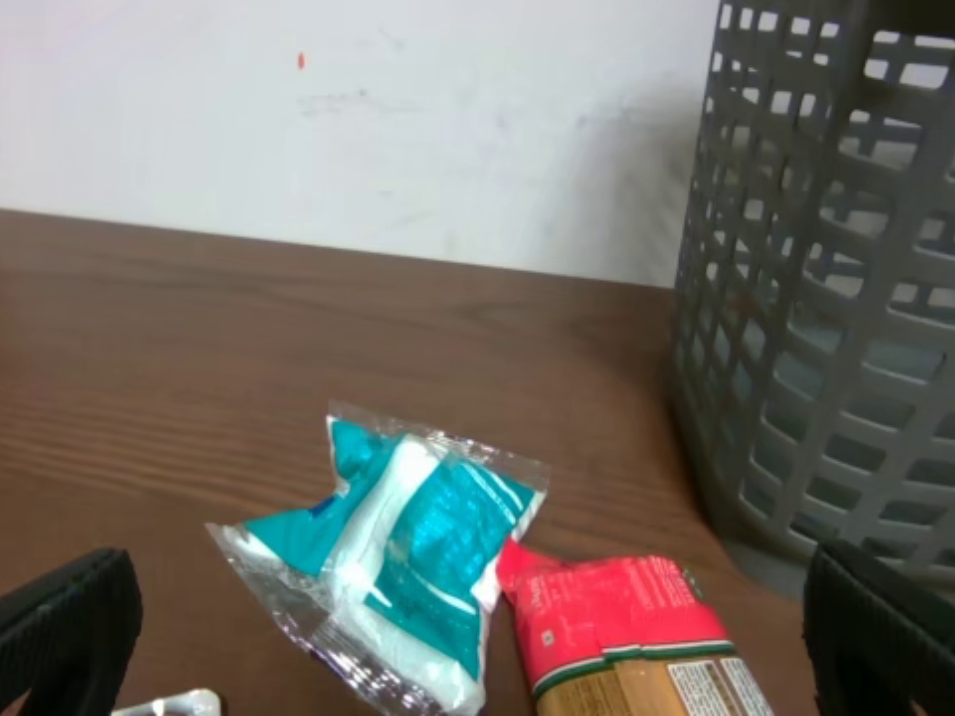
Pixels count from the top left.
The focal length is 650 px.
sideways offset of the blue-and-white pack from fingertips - Left 2.7 cm
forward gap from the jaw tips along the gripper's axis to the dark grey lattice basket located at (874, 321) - 13.0 cm
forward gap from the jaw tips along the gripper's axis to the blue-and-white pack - 10.2 cm
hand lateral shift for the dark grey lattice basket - Right 14.5 cm
